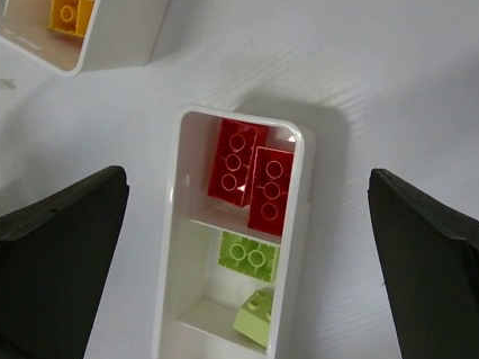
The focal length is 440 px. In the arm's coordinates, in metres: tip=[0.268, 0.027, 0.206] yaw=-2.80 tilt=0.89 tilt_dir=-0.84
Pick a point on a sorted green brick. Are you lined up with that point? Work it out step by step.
Sorted green brick: at (251, 258)
Spot straight below the gripper: (367, 131)
Gap right in the image: about -0.081 m
Gap up in the image: about -0.099 m
Image right, in the arm's axes = (cos(yaw), sin(yaw)) = (cos(-2.80), sin(-2.80)) = (-0.942, -0.335)
Image up, in the arm's axes = (-sin(yaw), cos(yaw)) = (0.335, -0.942)
Move = gap right * image right + gap up * image up = -0.081 * (-0.942, -0.335) + (-0.099) * (0.335, -0.942) = (0.043, 0.120) m
Goal = tip + move = (0.268, 0.027) + (0.043, 0.120) = (0.311, 0.147) m
Length of the move = sqrt(0.043^2 + 0.120^2) = 0.127 m
Lined up (within 0.02 m)? 0.127 >= 0.02, so no
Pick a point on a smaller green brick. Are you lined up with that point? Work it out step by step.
Smaller green brick: at (251, 323)
Spot straight below the gripper: (367, 131)
Gap right in the image: about -0.076 m
Gap up in the image: about -0.145 m
Image right, in the arm's axes = (cos(yaw), sin(yaw)) = (cos(-2.80), sin(-2.80)) = (-0.942, -0.335)
Image up, in the arm's axes = (-sin(yaw), cos(yaw)) = (0.335, -0.942)
Move = gap right * image right + gap up * image up = -0.076 * (-0.942, -0.335) + (-0.145) * (0.335, -0.942) = (0.023, 0.162) m
Goal = tip + move = (0.268, 0.027) + (0.023, 0.162) = (0.291, 0.189) m
Length of the move = sqrt(0.023^2 + 0.162^2) = 0.164 m
Lined up (within 0.02 m)? 0.164 >= 0.02, so no
